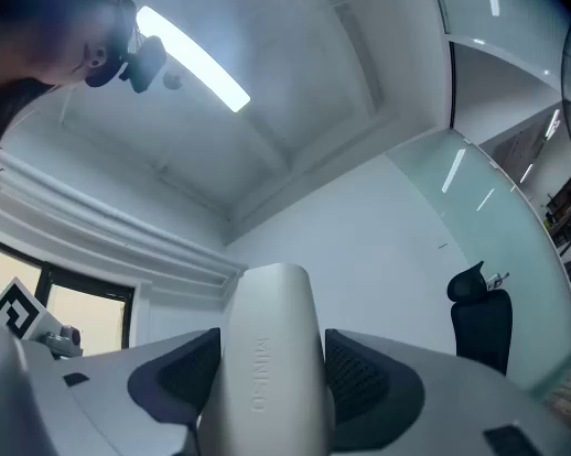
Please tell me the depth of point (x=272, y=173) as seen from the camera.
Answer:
Roughly 295.7 centimeters
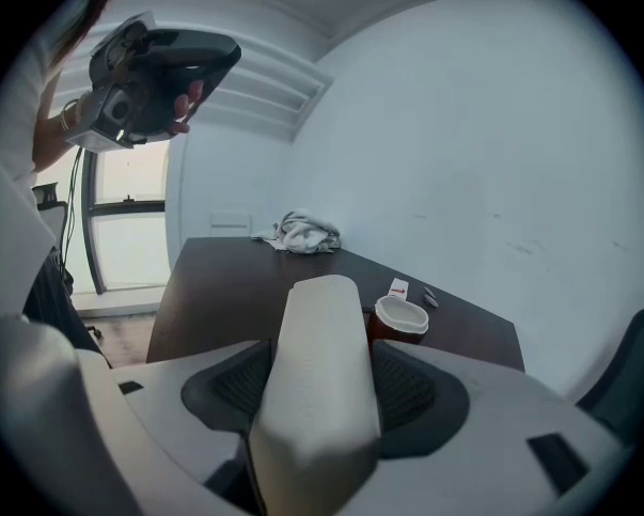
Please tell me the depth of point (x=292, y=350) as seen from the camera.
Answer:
Roughly 9.3 centimeters
